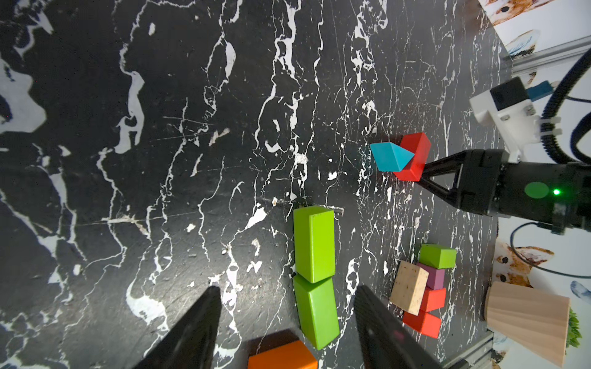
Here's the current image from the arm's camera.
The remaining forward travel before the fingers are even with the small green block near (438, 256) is 17 centimeters.
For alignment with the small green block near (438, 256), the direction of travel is right.
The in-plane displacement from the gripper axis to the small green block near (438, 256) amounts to 23 centimeters right and 15 centimeters down.
